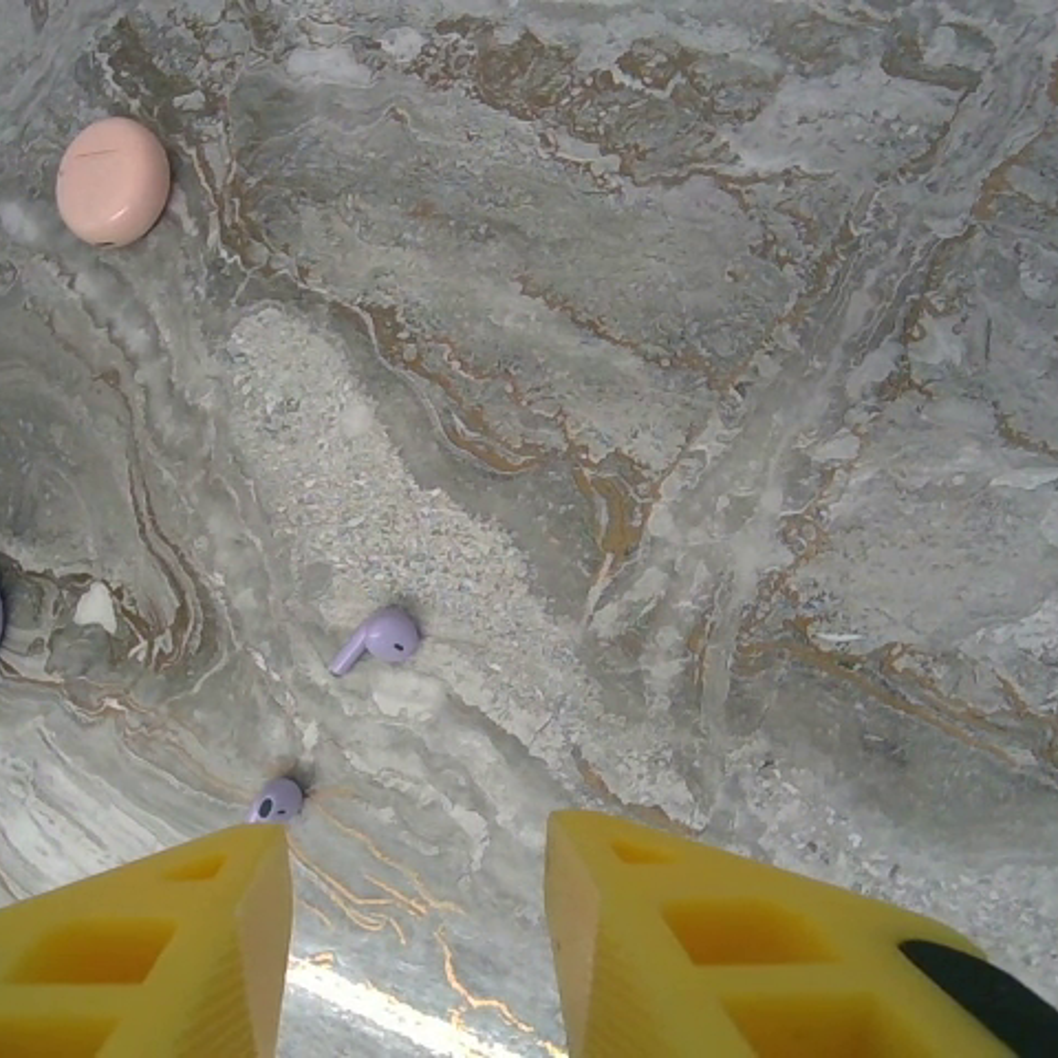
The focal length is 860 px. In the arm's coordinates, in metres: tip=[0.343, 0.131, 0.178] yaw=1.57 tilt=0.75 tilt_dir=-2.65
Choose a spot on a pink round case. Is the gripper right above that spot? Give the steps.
Pink round case: at (113, 181)
Where the gripper would land: (651, 755)
Gap right in the picture ≈ -0.183 m
Gap up in the picture ≈ 0.208 m
Picture right, in the arm's axes = (cos(yaw), sin(yaw)) = (cos(1.57), sin(1.57)) = (0.001, 1.000)
Picture up, in the arm's axes = (-sin(yaw), cos(yaw)) = (-1.000, 0.001)
Move = gap right × picture right + gap up × picture up = -0.183 × (0.001, 1.000) + 0.208 × (-1.000, 0.001) = (-0.208, -0.183) m
Target = tip + move = (0.343, 0.131) + (-0.208, -0.183) = (0.135, -0.052) m
Distance to move = √((-0.208)² + (-0.183)²) = 0.277 m
Lined up (within 0.02 m)? 0.277 ≥ 0.02, so no
